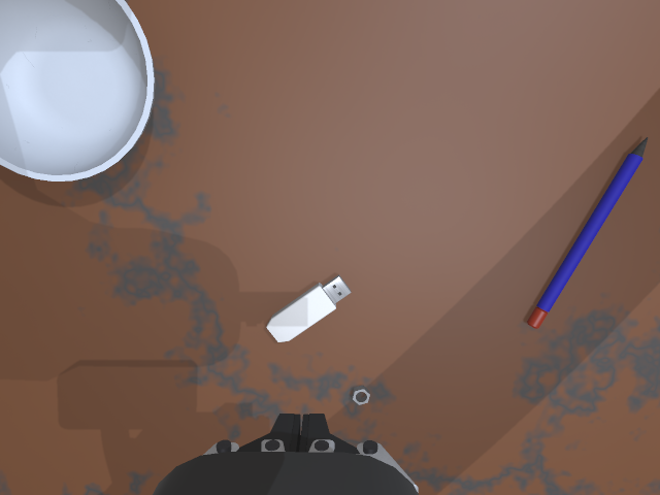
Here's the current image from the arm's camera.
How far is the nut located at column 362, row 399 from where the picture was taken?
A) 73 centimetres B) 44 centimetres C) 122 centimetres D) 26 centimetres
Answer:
D
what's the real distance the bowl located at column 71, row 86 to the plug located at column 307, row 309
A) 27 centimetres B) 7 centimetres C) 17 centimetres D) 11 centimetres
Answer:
C
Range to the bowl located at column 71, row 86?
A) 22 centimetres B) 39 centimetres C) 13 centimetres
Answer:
A
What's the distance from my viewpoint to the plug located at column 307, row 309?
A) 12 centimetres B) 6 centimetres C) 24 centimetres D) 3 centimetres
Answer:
C
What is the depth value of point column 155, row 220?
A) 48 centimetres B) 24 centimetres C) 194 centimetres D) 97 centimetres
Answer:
B
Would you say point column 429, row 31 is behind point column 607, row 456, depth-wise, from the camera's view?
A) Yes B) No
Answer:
B
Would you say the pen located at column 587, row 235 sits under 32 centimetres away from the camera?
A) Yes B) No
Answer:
A
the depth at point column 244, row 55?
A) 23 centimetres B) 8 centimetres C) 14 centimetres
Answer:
A
